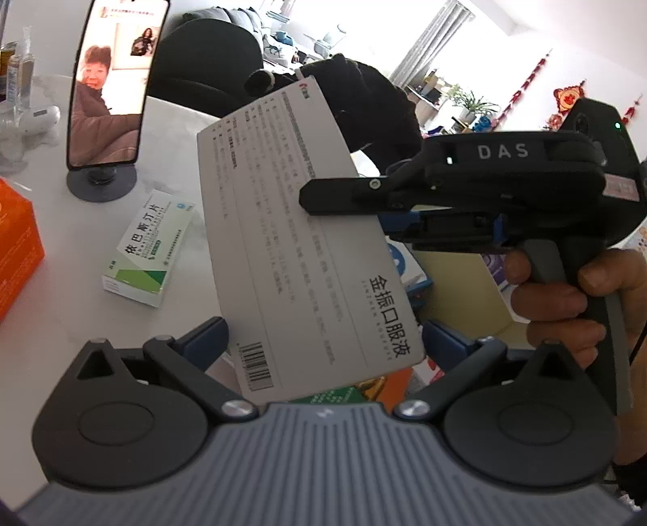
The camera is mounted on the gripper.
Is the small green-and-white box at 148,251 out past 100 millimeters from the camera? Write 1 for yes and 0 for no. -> 1
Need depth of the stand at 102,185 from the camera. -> That's 250 millimeters.
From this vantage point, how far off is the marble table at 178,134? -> 377 millimeters or so.
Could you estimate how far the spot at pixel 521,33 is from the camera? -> That's 2438 millimeters.
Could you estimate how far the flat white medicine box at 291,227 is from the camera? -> Roughly 153 millimeters from the viewpoint.
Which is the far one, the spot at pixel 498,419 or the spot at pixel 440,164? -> Probably the spot at pixel 440,164.
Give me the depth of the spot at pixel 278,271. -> Roughly 149 millimeters from the viewpoint.
